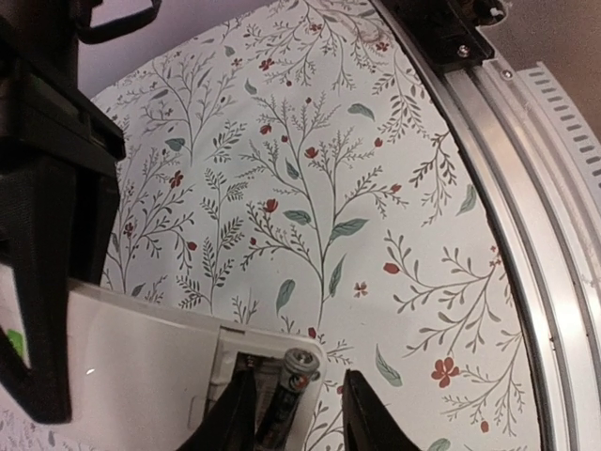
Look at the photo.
Input: What two moves in the plane normal to the approach direction would put the TCP in line with the battery located at [301, 364]? Use mm. Format: JSON Positive means right and down.
Output: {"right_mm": 1, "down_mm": -16}
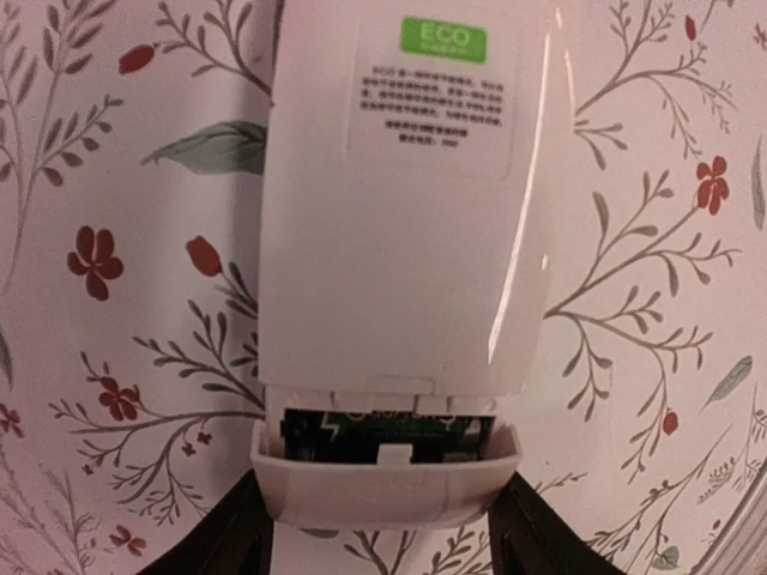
Input: What two moves in the plane normal to the approach direction would put the TCP in line with the green ECO sticker located at [438, 38]? Use mm. Format: JSON Positive means right and down.
Output: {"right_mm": 9, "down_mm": -98}
